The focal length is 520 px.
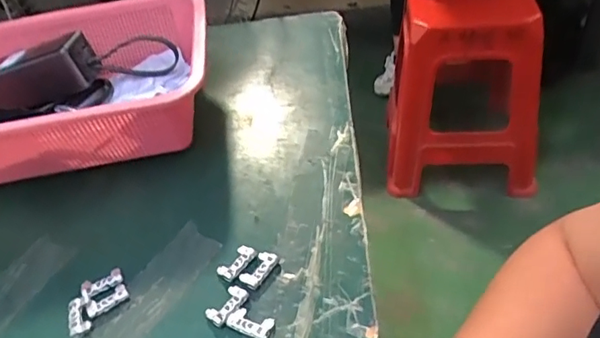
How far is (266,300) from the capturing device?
365mm

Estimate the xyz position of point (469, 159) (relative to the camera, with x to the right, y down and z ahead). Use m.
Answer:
(0.438, -0.025, 1.344)

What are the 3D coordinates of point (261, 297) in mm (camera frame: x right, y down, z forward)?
(-27, 91, 368)

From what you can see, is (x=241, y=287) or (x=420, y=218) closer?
(x=241, y=287)

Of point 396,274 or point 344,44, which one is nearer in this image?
point 344,44

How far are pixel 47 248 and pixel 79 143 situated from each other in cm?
9.4

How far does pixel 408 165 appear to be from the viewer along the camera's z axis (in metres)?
1.44

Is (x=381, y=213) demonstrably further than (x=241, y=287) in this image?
Yes

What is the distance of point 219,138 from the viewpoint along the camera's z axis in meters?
0.51

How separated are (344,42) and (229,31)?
0.621 ft

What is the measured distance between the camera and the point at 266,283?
0.38 metres

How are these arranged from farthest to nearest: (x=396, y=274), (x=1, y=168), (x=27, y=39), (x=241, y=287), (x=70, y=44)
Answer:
(x=396, y=274) → (x=27, y=39) → (x=70, y=44) → (x=1, y=168) → (x=241, y=287)

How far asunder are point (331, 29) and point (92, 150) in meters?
0.32

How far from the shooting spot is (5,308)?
1.279ft

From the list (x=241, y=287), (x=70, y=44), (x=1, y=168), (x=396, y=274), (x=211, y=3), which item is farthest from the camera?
(x=396, y=274)

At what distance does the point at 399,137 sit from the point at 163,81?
3.286 ft

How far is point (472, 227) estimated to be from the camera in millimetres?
1357

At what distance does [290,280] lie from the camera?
0.38m

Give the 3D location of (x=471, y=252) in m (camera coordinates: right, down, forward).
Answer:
(0.415, 0.201, 1.254)

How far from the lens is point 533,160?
1396 millimetres

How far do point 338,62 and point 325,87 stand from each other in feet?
0.14

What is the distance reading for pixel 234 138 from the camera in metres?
0.51

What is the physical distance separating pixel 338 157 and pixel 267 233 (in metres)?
0.10
